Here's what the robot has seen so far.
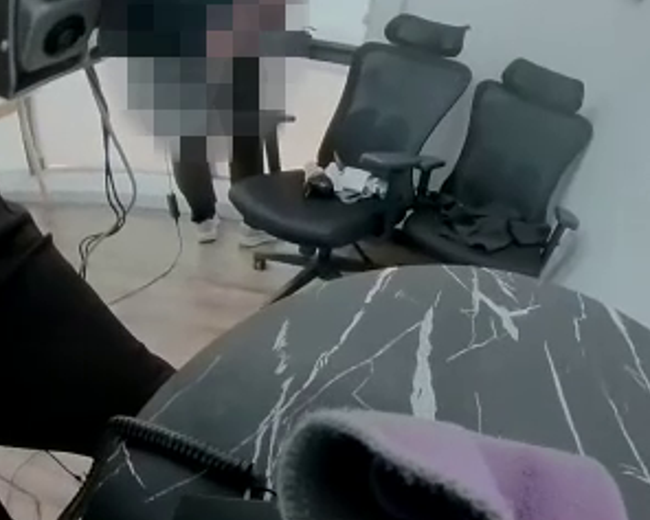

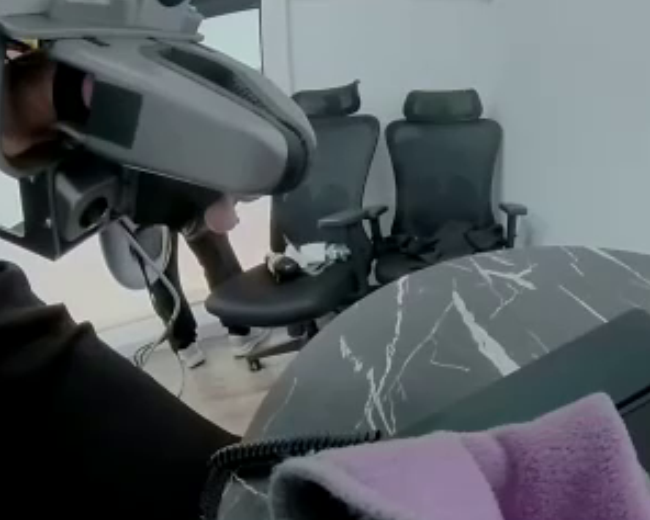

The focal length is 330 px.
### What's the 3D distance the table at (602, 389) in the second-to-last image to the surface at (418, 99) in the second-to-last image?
Approximately 1.25 metres.

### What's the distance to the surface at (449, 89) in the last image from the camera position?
Around 1.54 metres.

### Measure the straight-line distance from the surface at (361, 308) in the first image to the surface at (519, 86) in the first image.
About 1.38 metres.

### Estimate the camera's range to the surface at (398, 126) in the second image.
Roughly 1.55 metres from the viewpoint.

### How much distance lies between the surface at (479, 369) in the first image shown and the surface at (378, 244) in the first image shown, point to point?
Looks like 1.07 metres.

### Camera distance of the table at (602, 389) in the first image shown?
0.25 metres or so.

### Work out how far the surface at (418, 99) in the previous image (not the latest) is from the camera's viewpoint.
About 1.26 metres from the camera.

